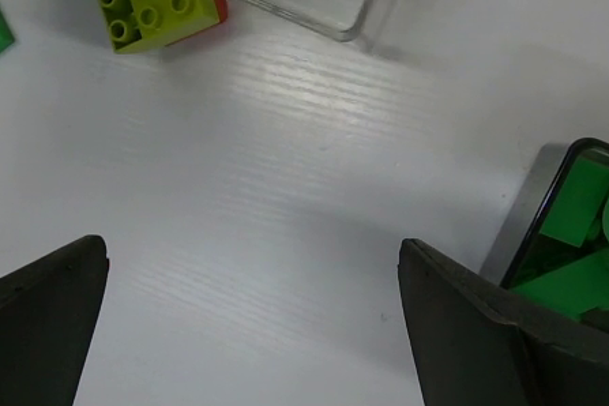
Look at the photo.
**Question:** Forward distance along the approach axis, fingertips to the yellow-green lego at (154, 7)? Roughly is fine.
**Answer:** 13 centimeters

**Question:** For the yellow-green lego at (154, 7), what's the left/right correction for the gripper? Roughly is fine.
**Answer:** 5 centimeters to the left

